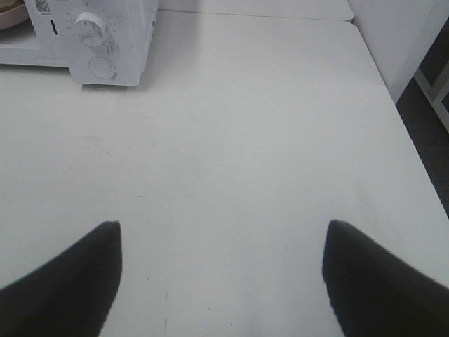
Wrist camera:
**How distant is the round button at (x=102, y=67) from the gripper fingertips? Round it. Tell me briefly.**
My estimate: 43 centimeters.

